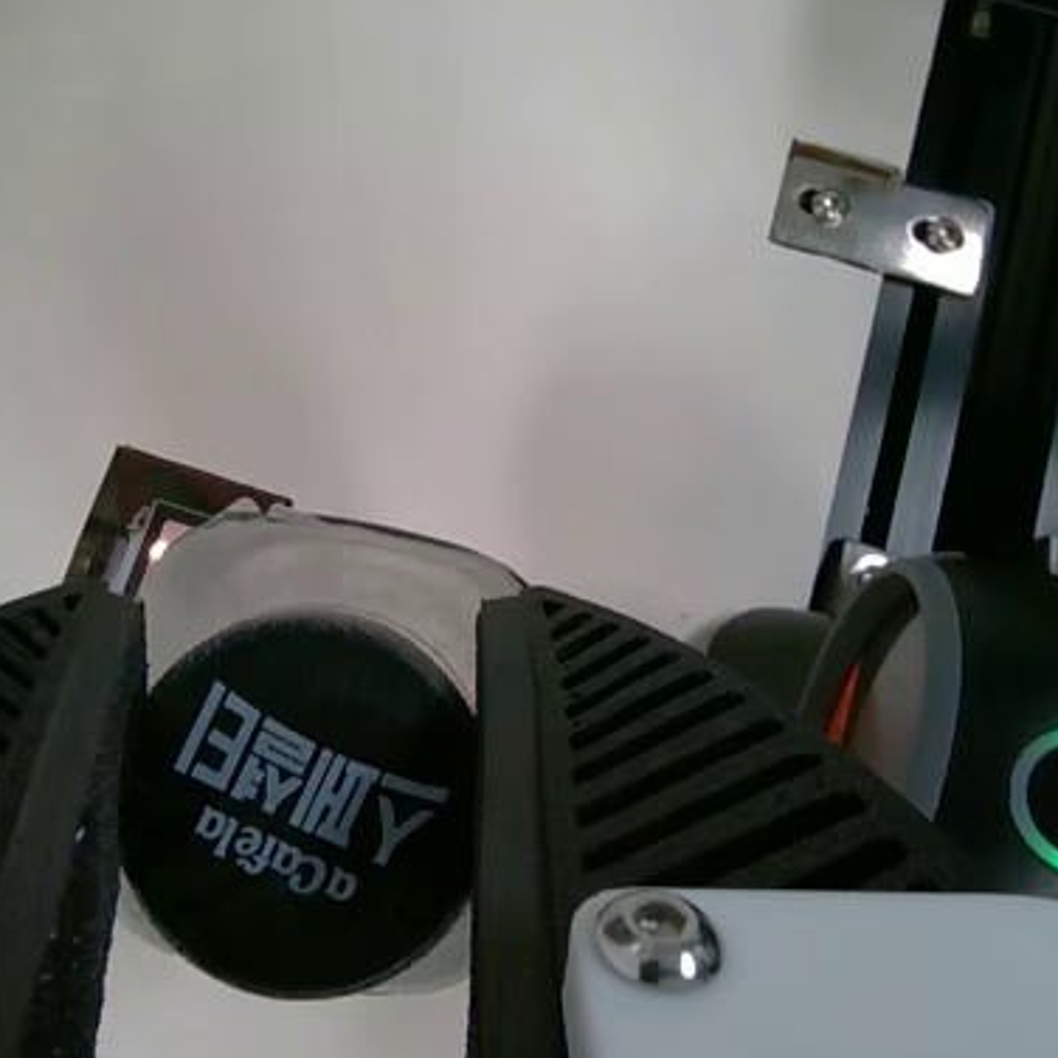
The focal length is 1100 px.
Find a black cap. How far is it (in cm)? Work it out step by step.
Location: (296, 794)
Opposite edges: (298, 617), (298, 994)
Size in pixels = 994 − 617 = 377 px
Physical size ≈ 3.9 cm
Distance from the camera = focal length × physical size / size in pixels = 1100 × 3.9 / 377 = 11.4 cm
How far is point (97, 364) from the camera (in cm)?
35.2
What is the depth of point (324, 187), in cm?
36.3
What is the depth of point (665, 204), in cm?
36.4
